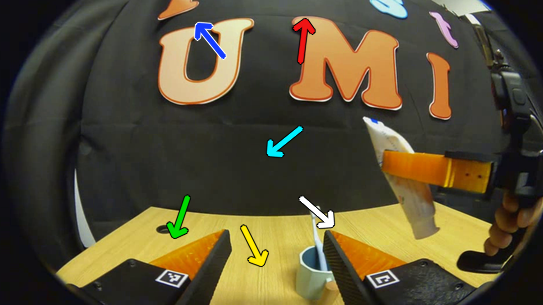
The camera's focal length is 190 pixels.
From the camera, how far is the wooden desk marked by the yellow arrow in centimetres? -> 34.6 cm.
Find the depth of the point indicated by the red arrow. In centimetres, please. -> 43.8 cm.
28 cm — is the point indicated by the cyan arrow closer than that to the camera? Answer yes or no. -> No.
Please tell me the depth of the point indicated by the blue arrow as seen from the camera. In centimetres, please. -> 44.0 cm.
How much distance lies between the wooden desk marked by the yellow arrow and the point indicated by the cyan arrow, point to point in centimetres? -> 34.3 cm.
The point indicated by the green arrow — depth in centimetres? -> 42.5 cm.
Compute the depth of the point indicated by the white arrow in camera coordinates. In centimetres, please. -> 52.1 cm.
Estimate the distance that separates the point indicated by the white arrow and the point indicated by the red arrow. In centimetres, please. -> 73.9 cm.
